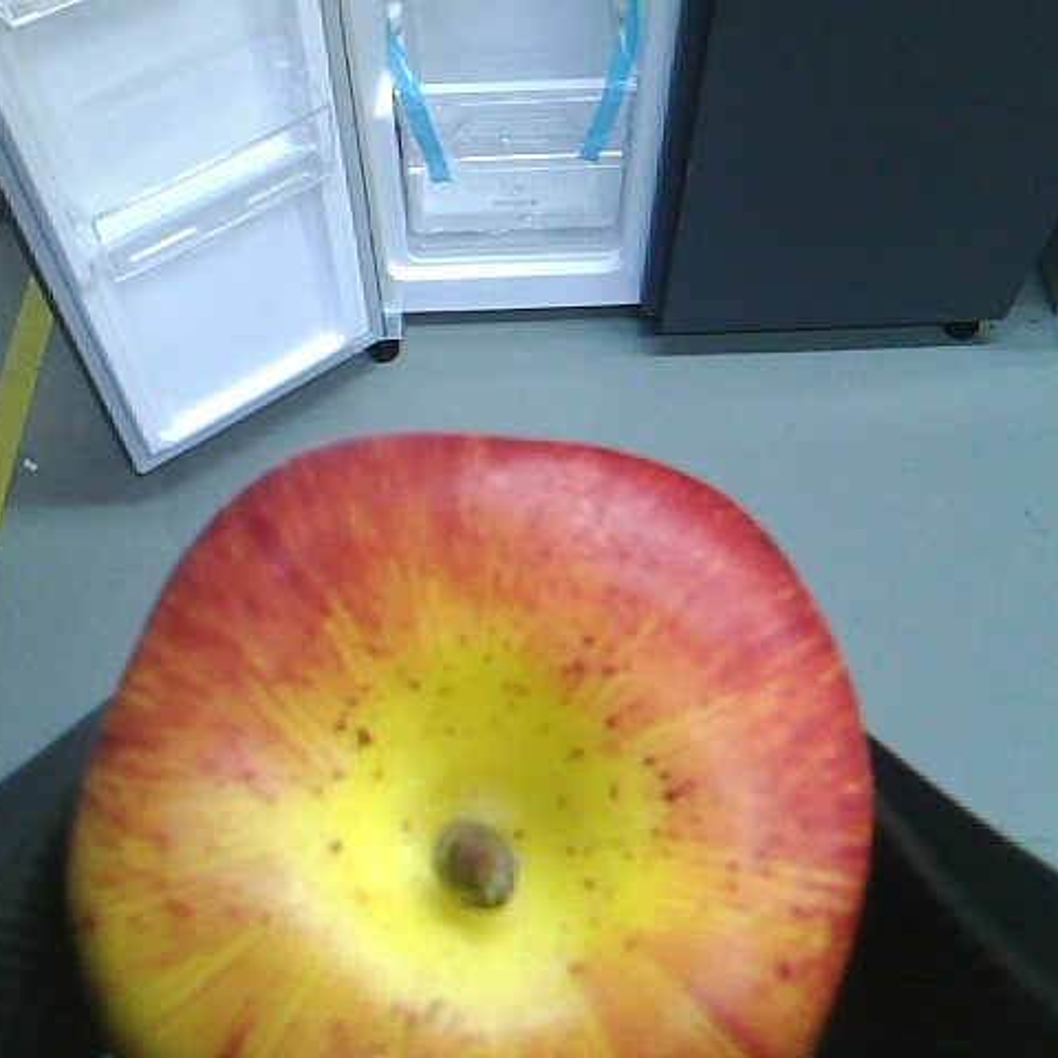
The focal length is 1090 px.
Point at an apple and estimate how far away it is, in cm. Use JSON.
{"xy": [481, 761], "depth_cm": 8.7}
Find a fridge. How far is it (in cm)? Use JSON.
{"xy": [236, 181], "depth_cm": 113.0}
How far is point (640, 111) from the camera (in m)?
1.315
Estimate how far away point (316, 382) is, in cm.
152.0
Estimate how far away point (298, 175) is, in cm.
118.4
